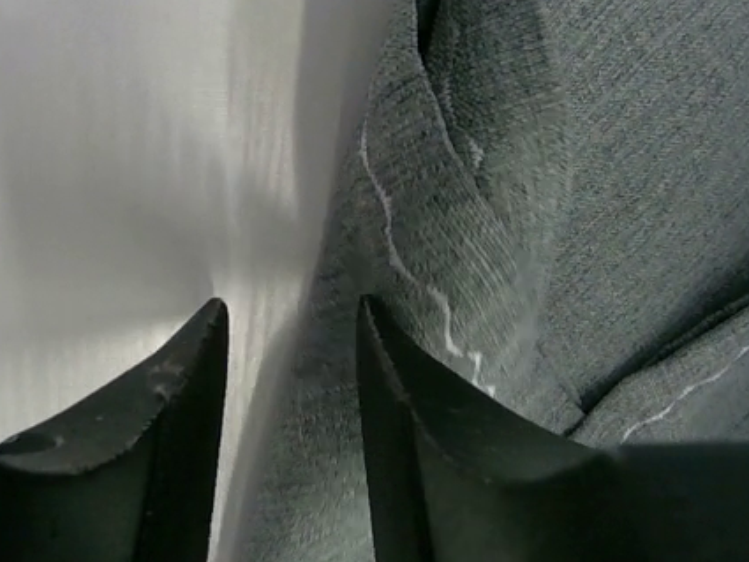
Determine how far the end effector tips are from the cloth near (591,199). Measure in cm.

9.0 cm

